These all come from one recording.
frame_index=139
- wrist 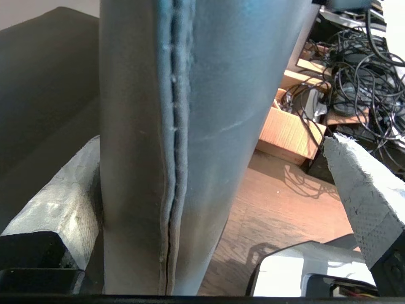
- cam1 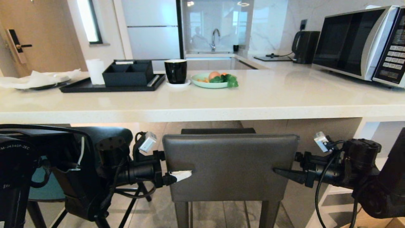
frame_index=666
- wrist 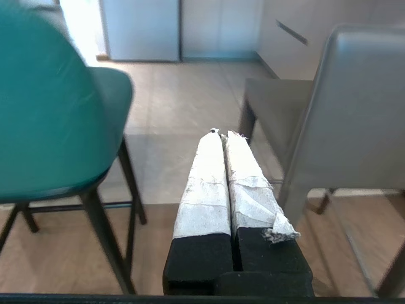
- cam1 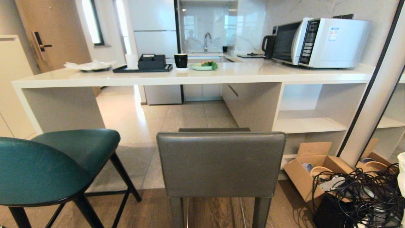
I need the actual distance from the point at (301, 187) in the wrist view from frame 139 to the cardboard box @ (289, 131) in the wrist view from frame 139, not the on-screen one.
Around 0.255 metres
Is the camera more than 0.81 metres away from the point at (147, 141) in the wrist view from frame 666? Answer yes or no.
Yes
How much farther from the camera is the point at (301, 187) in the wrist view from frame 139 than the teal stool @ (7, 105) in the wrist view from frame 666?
0.792 metres
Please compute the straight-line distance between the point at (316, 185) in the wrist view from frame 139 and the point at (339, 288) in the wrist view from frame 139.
Around 0.626 metres
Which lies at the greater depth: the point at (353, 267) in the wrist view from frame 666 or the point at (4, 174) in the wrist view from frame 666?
The point at (353, 267) in the wrist view from frame 666
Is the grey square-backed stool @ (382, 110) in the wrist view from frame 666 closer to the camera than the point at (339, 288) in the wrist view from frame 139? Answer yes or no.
Yes
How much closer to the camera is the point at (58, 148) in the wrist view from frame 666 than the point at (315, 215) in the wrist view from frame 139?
0.641 metres
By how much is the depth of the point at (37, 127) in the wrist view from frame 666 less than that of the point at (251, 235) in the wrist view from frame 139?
0.570 metres
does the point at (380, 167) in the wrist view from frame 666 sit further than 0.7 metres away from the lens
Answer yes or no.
No
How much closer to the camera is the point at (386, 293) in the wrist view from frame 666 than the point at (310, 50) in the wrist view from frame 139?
0.455 metres
